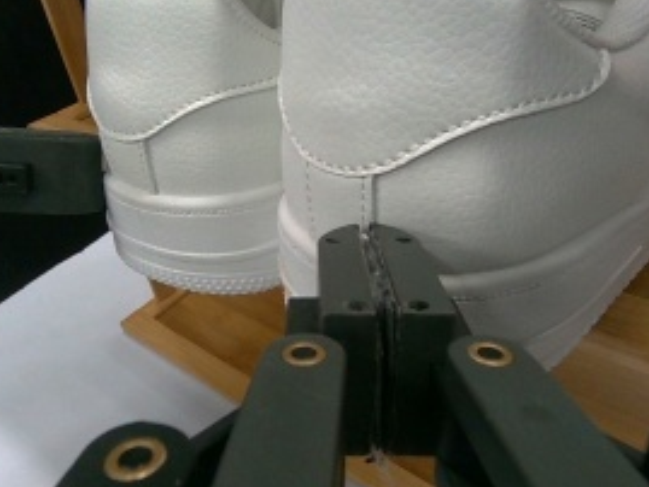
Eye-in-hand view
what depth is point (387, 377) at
81 mm
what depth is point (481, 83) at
107 mm
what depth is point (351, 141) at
123 mm
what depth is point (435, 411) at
80 mm
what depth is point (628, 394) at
335 mm
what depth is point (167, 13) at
138 mm
